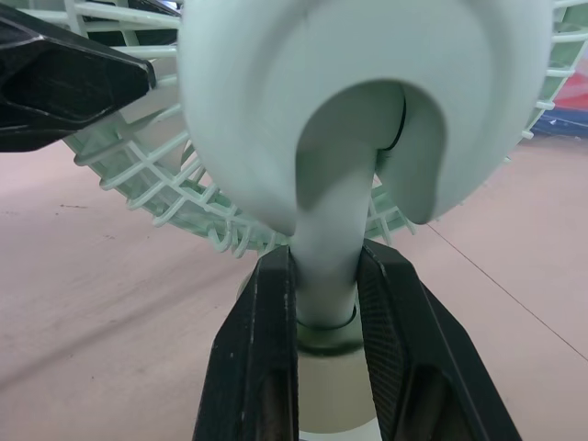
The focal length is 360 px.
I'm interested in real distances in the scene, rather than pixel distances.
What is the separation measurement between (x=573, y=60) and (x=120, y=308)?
250 mm

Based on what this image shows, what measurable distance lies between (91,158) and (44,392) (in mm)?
176

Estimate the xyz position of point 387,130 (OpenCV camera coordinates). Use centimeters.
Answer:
(1.6, -1.6, 6.3)

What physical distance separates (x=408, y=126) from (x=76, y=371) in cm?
22.5

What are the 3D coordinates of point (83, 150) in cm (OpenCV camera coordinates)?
(-5.2, -1.7, 8.6)

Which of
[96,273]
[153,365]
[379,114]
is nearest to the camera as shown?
[379,114]

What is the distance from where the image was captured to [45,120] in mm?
73

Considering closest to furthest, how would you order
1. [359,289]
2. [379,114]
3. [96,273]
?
[379,114] → [359,289] → [96,273]

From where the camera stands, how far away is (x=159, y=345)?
21.0 centimetres

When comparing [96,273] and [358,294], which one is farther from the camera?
[96,273]

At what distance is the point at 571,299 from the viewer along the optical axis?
215mm

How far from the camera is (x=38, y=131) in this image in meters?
0.075

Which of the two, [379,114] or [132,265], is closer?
[379,114]

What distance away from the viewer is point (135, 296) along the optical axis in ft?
0.774

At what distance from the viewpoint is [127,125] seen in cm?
8.7

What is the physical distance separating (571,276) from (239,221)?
23.4 centimetres

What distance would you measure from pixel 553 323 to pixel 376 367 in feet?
0.626

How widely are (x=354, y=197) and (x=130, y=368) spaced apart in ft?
0.617

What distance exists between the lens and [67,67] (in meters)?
0.070

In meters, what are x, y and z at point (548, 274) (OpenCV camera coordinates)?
(0.163, 0.034, 0.230)

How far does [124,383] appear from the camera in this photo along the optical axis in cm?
19.5

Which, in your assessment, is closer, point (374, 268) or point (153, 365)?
point (374, 268)

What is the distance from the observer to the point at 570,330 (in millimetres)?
202
